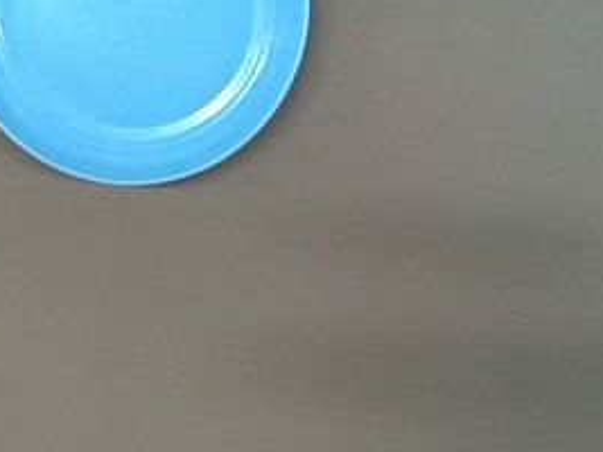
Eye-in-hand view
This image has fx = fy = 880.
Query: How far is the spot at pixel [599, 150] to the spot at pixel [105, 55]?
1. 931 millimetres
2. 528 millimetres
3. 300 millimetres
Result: 3.
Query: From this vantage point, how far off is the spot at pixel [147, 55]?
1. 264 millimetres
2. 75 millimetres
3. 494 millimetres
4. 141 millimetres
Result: 3.
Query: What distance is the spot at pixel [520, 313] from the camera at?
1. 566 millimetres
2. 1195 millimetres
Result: 1.
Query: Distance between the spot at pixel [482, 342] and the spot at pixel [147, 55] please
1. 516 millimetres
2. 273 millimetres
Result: 2.
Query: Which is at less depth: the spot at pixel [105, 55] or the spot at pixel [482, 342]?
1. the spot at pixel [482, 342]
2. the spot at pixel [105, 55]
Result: 2.
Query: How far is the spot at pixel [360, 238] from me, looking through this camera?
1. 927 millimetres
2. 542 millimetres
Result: 2.
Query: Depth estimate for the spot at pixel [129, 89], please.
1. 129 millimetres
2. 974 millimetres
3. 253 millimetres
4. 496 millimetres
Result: 4.
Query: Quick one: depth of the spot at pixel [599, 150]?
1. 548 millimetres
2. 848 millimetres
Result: 1.
